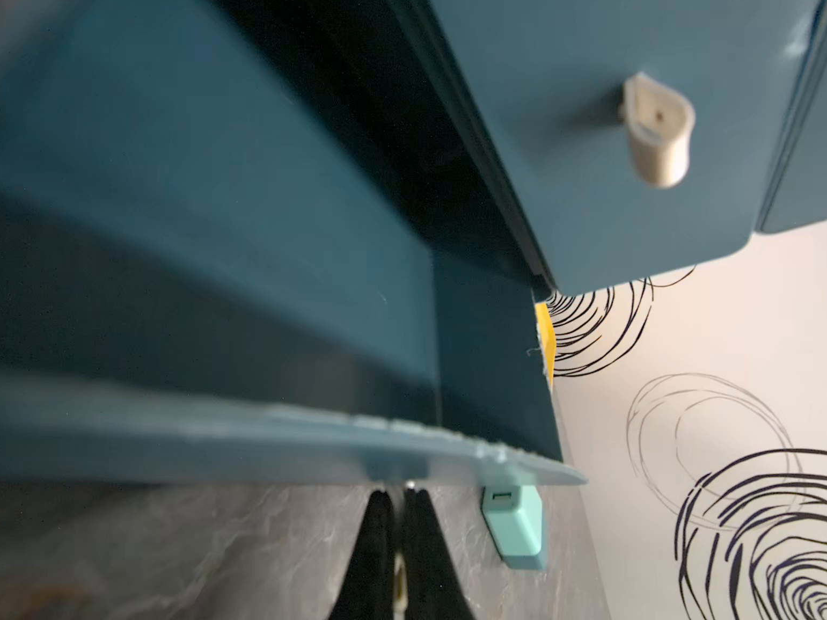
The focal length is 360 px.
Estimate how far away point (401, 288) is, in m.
0.167
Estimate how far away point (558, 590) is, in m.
0.316
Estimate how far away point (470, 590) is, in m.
0.185
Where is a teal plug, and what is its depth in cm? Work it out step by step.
Location: (513, 507)
Opposite edges: (489, 529), (545, 527)
Span in the image = √((545 - 489)² + (529 - 527)²) = 56 px
Actual span ≈ 3.6 cm
Distance from the camera = focal length · actual span / span in the image = 360 · 3.6 / 56 = 23.1 cm
